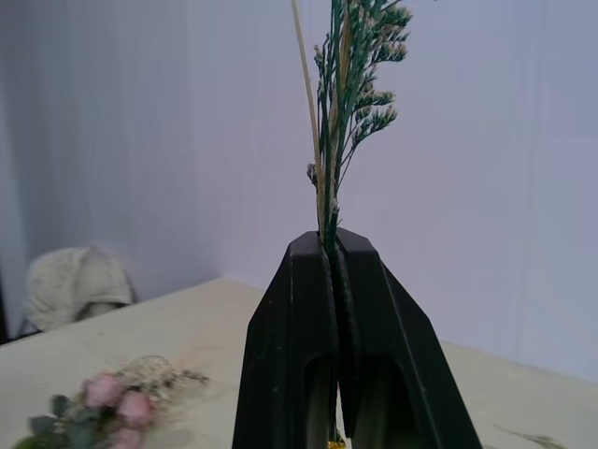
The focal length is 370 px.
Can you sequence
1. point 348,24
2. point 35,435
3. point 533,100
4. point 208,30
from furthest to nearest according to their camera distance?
point 208,30, point 533,100, point 35,435, point 348,24

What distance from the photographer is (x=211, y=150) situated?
864 millimetres

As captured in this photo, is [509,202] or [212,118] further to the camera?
[212,118]

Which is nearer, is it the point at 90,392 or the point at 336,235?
the point at 336,235

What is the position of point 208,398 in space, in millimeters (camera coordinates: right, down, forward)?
(-109, 223, 469)

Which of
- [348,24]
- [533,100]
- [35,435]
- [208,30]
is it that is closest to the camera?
[348,24]

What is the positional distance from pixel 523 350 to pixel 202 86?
812 mm

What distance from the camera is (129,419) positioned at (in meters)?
0.40

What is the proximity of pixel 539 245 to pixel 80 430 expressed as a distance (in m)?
0.60

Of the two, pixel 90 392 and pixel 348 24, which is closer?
pixel 348 24

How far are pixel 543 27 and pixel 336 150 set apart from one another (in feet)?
1.78

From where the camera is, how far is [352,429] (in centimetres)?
6.9

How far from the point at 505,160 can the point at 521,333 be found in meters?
0.26

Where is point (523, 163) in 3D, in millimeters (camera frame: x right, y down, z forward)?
(317, -84, 504)

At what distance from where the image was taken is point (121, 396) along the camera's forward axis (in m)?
0.41

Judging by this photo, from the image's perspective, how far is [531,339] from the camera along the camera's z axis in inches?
21.25

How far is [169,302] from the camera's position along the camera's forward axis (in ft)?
2.82

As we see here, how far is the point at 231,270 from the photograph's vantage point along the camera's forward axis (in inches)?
35.24

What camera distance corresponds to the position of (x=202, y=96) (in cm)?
85.4

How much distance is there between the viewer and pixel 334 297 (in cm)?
7.5

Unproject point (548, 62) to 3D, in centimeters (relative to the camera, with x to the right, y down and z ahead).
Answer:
(32.7, -20.8, 46.9)

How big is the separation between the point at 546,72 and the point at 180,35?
2.474 ft
